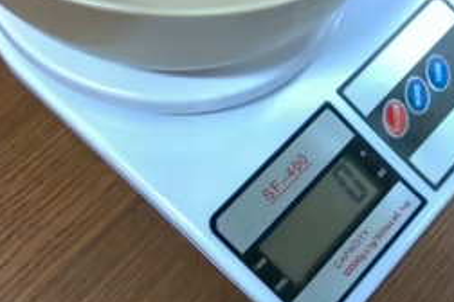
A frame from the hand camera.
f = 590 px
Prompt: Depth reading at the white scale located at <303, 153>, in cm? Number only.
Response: 22.0

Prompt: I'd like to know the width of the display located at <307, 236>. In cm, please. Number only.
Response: 2.1

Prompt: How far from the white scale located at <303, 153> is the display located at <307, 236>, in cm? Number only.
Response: 3.1

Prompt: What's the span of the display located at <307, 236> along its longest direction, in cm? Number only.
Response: 5.0

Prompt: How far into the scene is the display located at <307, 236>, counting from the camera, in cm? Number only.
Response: 21.5

